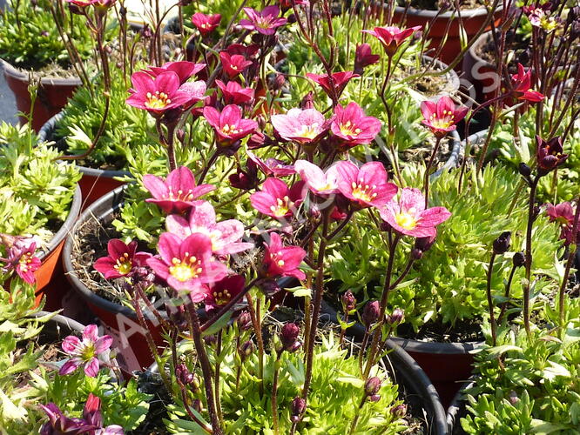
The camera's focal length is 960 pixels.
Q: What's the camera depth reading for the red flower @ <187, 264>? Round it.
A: 23 centimeters from the camera.
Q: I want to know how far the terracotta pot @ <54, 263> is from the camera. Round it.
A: Around 39 centimeters.
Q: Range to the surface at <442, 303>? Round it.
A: Maybe 34 centimeters.
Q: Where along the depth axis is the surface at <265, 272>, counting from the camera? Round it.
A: Looks like 24 centimeters.
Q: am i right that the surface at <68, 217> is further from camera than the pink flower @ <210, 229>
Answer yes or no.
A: yes
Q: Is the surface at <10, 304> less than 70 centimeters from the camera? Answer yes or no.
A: yes
